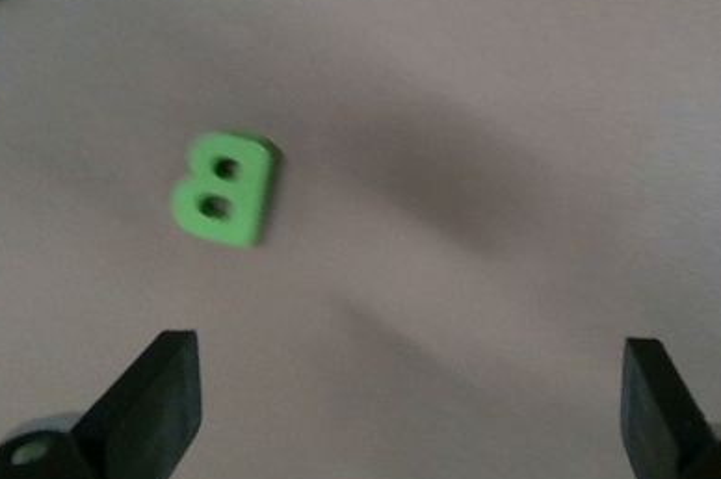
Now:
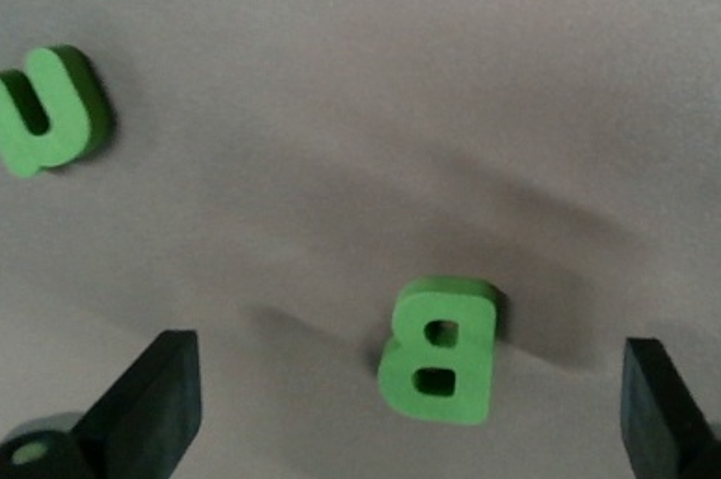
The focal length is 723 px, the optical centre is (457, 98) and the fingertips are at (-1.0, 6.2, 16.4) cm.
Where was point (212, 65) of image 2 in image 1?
out of view
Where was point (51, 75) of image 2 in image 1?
out of view
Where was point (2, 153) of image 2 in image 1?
out of view
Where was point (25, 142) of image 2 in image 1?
out of view
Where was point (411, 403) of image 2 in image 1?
[193, 222]
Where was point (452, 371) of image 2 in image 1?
[229, 200]
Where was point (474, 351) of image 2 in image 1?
[248, 187]
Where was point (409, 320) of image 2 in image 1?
[200, 154]
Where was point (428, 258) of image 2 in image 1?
[227, 115]
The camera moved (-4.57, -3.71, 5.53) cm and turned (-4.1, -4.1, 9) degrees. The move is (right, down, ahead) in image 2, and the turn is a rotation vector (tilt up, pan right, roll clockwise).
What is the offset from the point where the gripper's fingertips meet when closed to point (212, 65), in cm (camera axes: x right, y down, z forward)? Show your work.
In image 1: out of view, so can't triangulate
Estimated depth ≈ 15.7 cm
Right of the camera = (x − centre x) × depth / focal length = (212 − 457) × 15.7 / 723 = -5.3 cm
Down from the camera = (y − centre y) × depth / focal length = (65 − 98) × 15.7 / 723 = -0.7 cm
Offset = (right, down, depth) − fingertips = (-5.3, -0.7, 15.7) − (-1.0, 6.2, 16.4) = (-4.3, -6.9, -0.7) cm
Is that point where the fingertips would close? no
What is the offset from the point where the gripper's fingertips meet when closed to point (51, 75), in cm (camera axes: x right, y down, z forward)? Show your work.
In image 1: out of view, so can't triangulate
Estimated depth ≈ 15.2 cm
Right of the camera = (x − centre x) × depth / focal length = (51 − 457) × 15.2 / 723 = -8.5 cm
Down from the camera = (y − centre y) × depth / focal length = (75 − 98) × 15.2 / 723 = -0.5 cm
Offset = (right, down, depth) − fingertips = (-8.5, -0.5, 15.2) − (-1.0, 6.2, 16.4) = (-7.5, -6.7, -1.2) cm
Is that point where the fingertips would close? no
